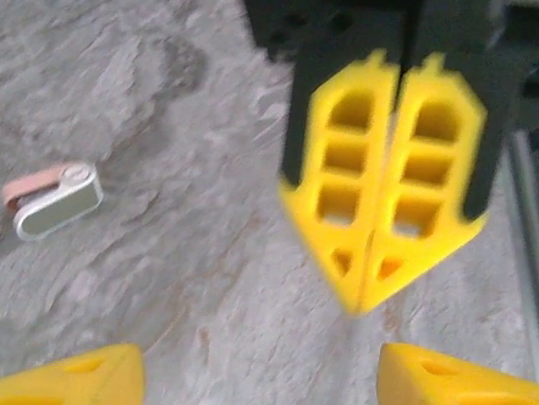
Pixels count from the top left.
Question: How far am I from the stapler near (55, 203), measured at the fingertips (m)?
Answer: approximately 0.28 meters

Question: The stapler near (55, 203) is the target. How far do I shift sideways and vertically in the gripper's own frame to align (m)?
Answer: left: 0.14 meters, down: 0.08 meters

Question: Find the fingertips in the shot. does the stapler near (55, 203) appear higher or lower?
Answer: higher

